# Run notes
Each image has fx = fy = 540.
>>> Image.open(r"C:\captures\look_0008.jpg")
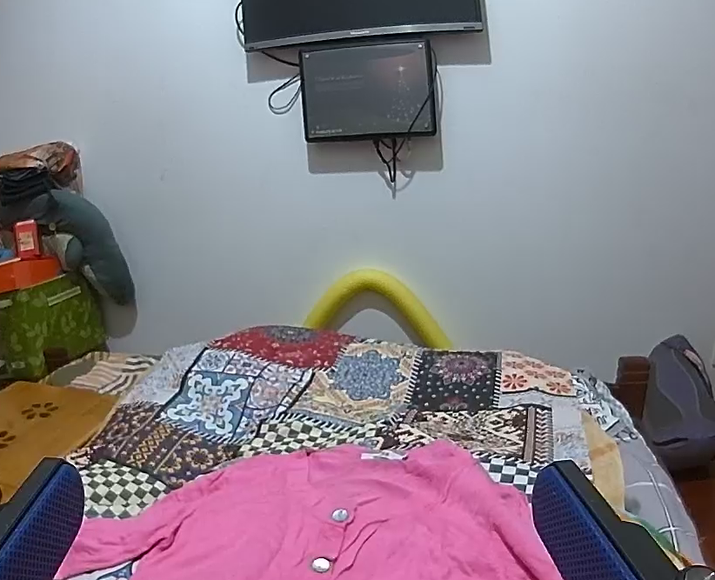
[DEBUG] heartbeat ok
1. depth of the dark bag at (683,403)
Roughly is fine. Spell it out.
four feet
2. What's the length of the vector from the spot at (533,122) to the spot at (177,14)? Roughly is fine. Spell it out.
four feet
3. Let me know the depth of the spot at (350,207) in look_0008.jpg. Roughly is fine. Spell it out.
five feet
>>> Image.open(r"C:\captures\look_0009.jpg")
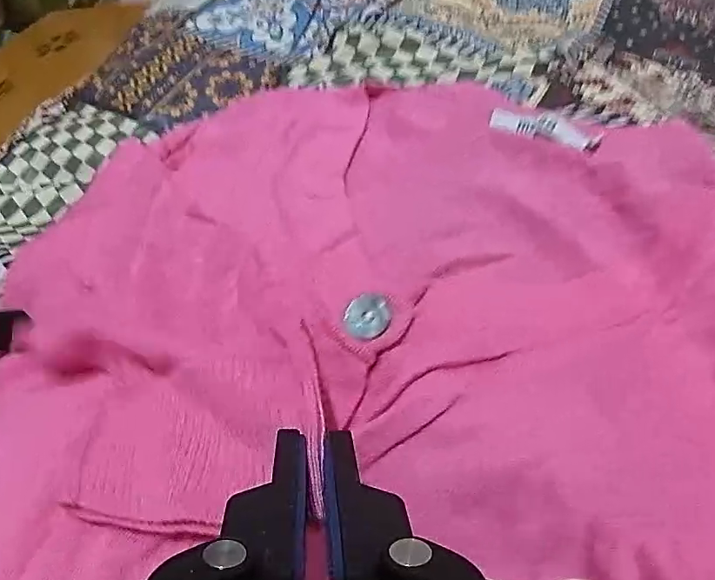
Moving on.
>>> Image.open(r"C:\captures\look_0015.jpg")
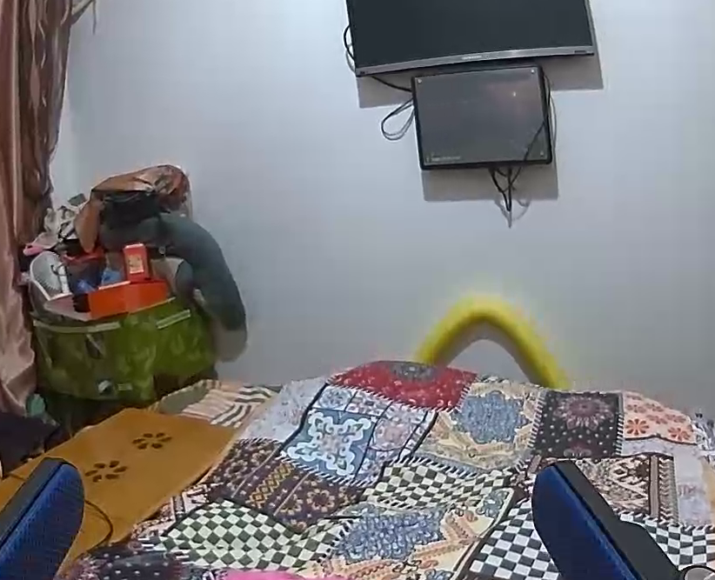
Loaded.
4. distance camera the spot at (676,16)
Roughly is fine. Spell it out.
four feet
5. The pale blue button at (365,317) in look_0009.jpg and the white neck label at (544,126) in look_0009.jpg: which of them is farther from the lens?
the white neck label
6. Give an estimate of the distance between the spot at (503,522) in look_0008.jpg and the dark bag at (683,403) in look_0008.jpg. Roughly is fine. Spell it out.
four feet
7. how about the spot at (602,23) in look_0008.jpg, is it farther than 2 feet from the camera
yes
